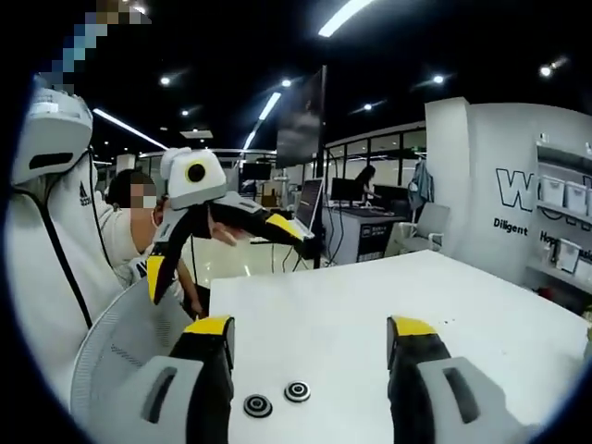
The range from the camera to the spot at (332, 303) is 0.5 meters.
The range from the camera to the spot at (262, 97) is 2.9 meters.
The range from the camera to the spot at (377, 179) is 3.9 meters.
The range from the camera to the spot at (280, 221) is 0.2 meters.
The range from the camera to the spot at (443, 146) is 1.8 meters.
The range from the camera to the spot at (420, 281) is 0.7 meters.
